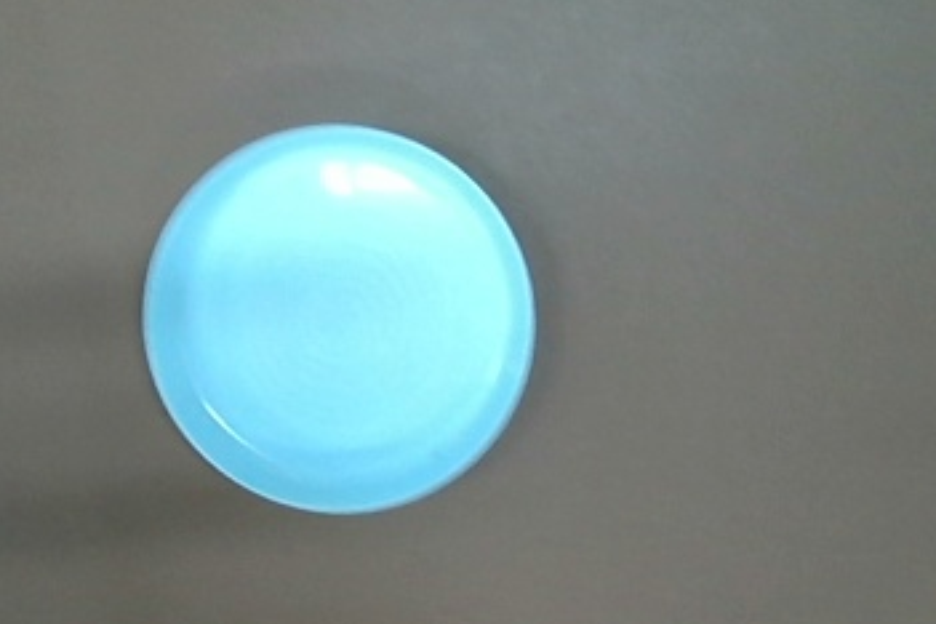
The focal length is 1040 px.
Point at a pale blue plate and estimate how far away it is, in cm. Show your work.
Location: (340, 321)
Opposite edges: (142, 320), (534, 320)
Size in pixels = 534 - 142 = 392 px
Actual size ≈ 18.7 cm
Depth = focal length × actual size / size in pixels = 1040 × 18.7 / 392 = 49.6 cm
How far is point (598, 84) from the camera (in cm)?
47.7
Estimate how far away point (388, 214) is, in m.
0.49
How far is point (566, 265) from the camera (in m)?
0.50
